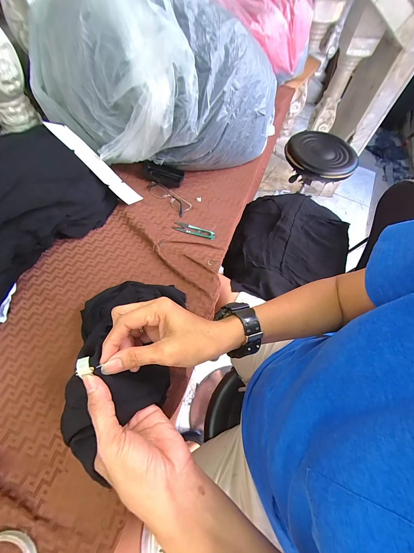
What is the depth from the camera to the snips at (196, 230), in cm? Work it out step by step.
Edge pixels: (174, 225), (215, 237)
Real size parallel to the image plane ~ 9.9 cm
Size in pixels = sqrt((215 - 174)**2 + (237 - 225)**2) = 43 px
Focal length ~ 230 px
Distance from the camera = focal length * real size / size in pixels = 230 * 9.9 / 43 = 53.0 cm
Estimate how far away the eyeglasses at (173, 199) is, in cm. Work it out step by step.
Edge pixels: (150, 182), (187, 212)
Real size parallel to the image plane ~ 12.1 cm
Size in pixels = sqrt((187 - 150)**2 + (212 - 182)**2) = 48 px
Distance from the camera = focal length * real size / size in pixels = 230 * 12.1 / 48 = 58.0 cm
